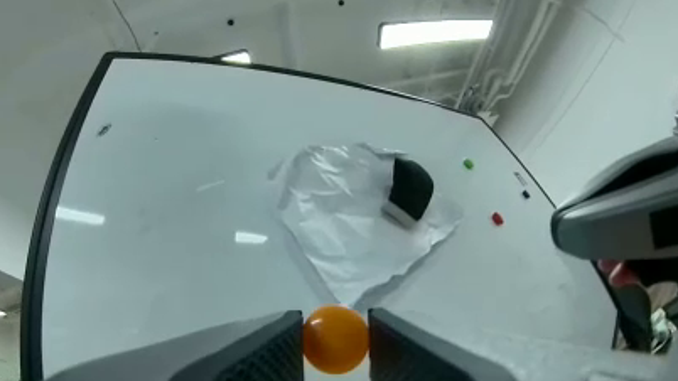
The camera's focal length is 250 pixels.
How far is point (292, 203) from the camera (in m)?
0.28
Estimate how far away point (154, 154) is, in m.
0.27
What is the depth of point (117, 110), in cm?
28.1
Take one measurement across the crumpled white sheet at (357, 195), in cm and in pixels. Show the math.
Actual size ≈ 20.3 cm
Endpoints: (323, 145), (408, 269)
Apparent size = √((408 − 323)² + (269 − 145)²) = 150 px
